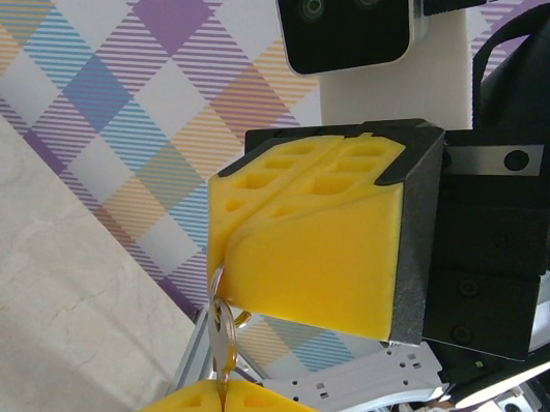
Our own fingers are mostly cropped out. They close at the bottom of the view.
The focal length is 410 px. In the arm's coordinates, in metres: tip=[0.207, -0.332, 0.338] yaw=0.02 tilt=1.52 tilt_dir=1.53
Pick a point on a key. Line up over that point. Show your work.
Key: at (224, 346)
Spot straight below the gripper: (223, 403)
Gap right in the image ≈ -0.016 m
Gap up in the image ≈ -0.004 m
Image right, in the arm's axes = (cos(yaw), sin(yaw)) = (cos(0.02), sin(0.02)) = (1.000, 0.020)
Image up, in the arm's axes = (-sin(yaw), cos(yaw)) = (-0.020, 1.000)
Move = gap right × image right + gap up × image up = -0.016 × (1.000, 0.020) + (-0.004) × (-0.020, 1.000) = (-0.016, -0.004) m
Goal = tip + move = (0.207, -0.332) + (-0.016, -0.004) = (0.191, -0.336) m
Distance to move = √((-0.016)² + (-0.004)²) = 0.016 m
Lined up before the move (within 0.02 m)? 0.016 < 0.02, so yes
